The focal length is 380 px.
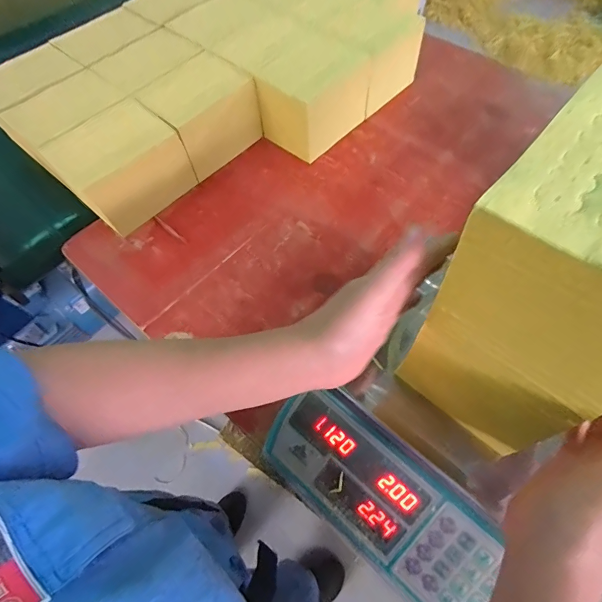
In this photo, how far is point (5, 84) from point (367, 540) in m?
0.829

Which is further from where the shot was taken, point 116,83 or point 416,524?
point 116,83

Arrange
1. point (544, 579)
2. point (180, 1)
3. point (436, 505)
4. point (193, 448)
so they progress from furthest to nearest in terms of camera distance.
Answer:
point (193, 448)
point (180, 1)
point (436, 505)
point (544, 579)

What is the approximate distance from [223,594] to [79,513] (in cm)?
10.4

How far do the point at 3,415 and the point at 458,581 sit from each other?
1.249ft

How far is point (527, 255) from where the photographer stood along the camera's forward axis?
0.616 feet

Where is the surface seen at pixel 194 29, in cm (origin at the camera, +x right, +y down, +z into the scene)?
(-20.2, -51.7, 71.6)

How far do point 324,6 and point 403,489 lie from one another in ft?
2.702

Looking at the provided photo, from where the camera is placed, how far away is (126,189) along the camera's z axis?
1.829 ft

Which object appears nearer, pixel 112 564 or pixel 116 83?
pixel 112 564

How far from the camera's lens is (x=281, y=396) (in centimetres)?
28.4

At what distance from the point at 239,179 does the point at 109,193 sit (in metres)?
0.209

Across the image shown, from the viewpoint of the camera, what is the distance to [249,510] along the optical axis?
44.80 inches

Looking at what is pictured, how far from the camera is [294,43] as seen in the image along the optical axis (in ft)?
2.287

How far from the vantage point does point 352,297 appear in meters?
0.256

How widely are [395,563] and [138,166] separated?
1.888 ft

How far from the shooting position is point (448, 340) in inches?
11.23

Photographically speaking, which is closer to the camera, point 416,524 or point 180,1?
point 416,524

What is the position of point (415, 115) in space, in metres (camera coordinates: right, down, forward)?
(0.223, -0.358, 0.728)

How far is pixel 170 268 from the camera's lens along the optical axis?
0.578 metres

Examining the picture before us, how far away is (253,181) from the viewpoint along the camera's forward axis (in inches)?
25.54

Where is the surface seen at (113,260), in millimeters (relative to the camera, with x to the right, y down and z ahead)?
(-291, -63, 586)

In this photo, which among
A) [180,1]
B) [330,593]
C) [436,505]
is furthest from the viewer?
[330,593]
